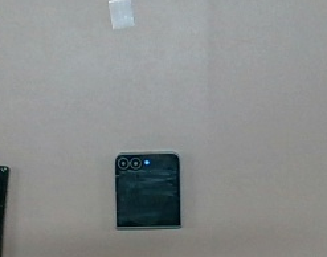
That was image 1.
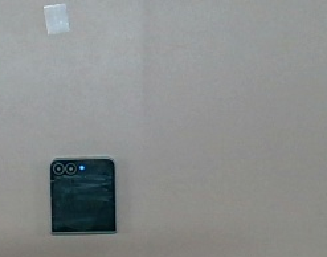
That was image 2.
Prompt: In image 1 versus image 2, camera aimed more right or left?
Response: left

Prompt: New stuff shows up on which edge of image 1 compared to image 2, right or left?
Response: left

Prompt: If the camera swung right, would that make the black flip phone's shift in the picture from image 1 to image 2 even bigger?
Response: yes

